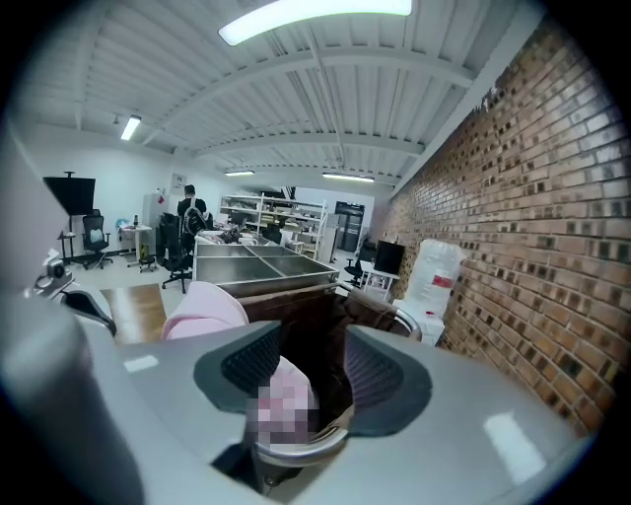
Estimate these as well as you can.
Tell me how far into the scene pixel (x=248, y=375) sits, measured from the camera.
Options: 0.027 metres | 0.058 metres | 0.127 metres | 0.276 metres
0.058 metres
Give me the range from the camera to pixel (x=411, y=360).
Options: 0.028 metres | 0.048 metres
0.048 metres
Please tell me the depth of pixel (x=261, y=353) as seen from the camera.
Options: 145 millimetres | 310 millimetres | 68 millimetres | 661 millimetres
68 millimetres
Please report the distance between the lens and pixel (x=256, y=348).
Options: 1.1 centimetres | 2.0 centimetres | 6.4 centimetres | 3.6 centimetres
6.4 centimetres
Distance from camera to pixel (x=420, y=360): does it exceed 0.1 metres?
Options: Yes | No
No
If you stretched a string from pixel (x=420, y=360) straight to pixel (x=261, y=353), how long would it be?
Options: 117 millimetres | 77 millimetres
77 millimetres
